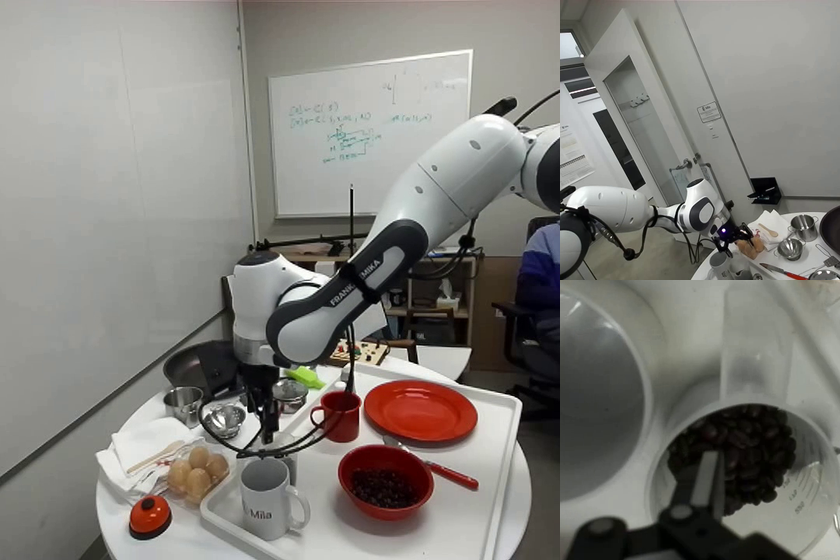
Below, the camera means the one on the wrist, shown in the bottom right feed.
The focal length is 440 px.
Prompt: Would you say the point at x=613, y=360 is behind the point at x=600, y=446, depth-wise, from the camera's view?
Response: yep

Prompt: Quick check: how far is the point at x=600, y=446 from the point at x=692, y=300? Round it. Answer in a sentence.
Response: That's roughly 9cm.

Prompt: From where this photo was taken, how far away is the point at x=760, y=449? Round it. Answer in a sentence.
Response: That's 23cm.

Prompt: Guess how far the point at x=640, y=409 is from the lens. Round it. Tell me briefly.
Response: Estimated at 24cm.

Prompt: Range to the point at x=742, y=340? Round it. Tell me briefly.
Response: Depth: 25cm.

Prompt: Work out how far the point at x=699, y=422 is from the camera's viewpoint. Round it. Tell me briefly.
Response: Roughly 23cm.

